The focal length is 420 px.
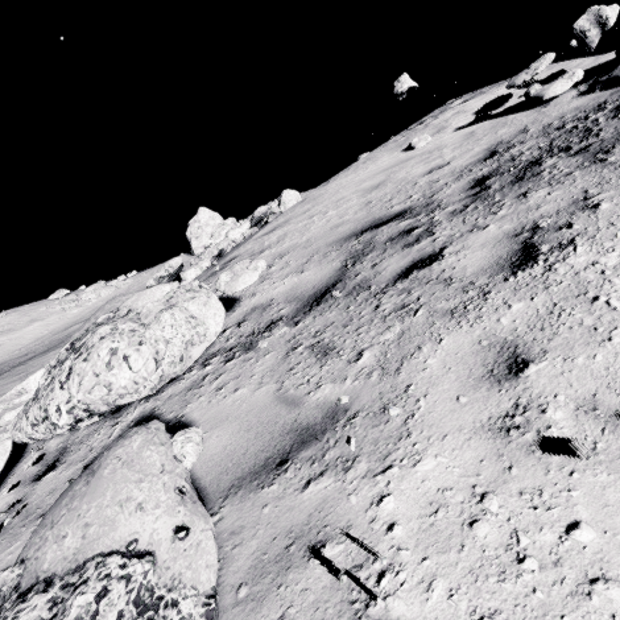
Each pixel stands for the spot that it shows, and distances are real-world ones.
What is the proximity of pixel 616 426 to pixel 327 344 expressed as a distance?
2158 millimetres

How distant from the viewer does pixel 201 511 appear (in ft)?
6.28

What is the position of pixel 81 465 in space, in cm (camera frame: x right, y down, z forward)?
(-202, 139, 375)

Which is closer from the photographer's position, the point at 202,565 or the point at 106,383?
the point at 202,565

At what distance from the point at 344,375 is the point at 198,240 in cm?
3274

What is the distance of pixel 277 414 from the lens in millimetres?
2849

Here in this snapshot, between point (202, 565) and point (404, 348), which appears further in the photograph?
point (404, 348)

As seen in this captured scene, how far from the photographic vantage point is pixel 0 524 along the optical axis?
345cm

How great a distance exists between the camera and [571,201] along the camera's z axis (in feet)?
12.4

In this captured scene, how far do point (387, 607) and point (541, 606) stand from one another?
0.48 metres

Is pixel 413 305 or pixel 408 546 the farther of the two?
pixel 413 305

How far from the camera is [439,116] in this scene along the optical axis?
1245 cm

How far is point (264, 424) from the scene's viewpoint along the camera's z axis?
2.83m

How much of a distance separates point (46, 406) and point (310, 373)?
7.09ft

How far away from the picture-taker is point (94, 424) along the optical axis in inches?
171

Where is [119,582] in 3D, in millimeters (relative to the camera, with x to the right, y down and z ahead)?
(-747, 1074, 1609)

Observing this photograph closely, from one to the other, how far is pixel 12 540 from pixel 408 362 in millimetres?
3160

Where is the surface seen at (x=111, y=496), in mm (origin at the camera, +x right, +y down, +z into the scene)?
(-971, 923, 2051)

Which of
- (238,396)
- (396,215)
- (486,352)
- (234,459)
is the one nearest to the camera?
(486,352)

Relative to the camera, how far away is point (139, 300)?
424 cm

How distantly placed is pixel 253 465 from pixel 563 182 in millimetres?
4114

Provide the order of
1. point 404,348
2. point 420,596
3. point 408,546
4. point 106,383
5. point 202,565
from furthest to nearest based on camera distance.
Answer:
point 106,383, point 404,348, point 202,565, point 408,546, point 420,596

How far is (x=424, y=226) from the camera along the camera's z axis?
5.17 metres
